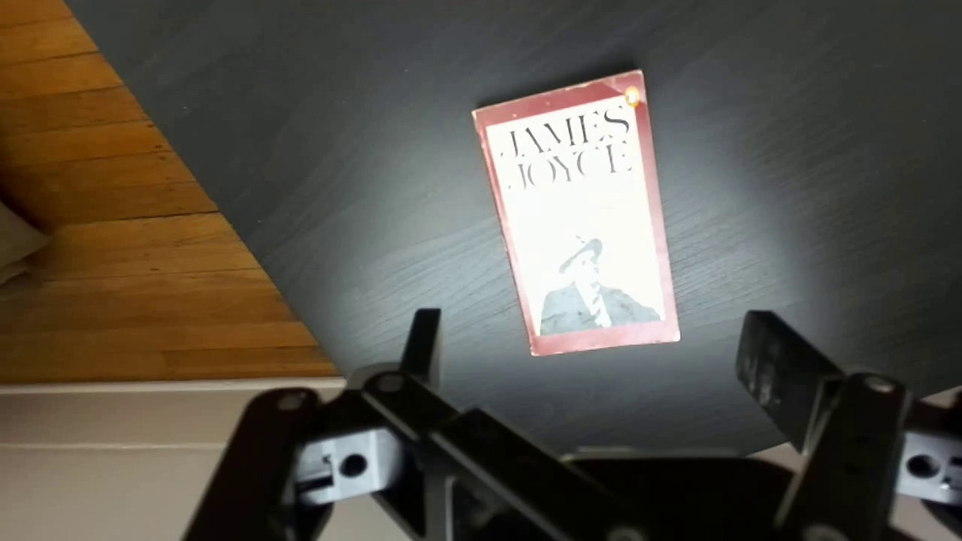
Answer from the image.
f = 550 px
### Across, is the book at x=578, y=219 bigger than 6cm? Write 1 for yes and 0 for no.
1

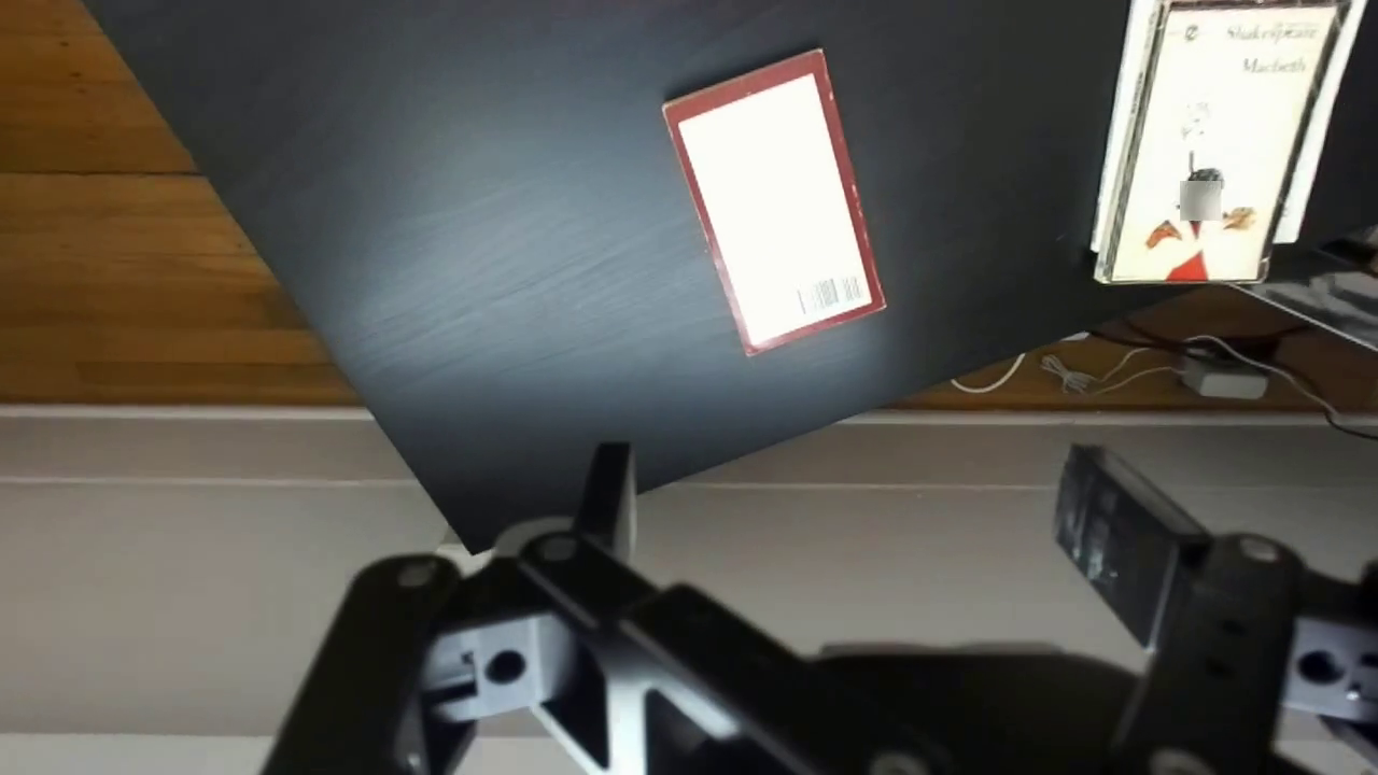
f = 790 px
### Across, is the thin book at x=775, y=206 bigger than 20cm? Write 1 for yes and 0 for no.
0

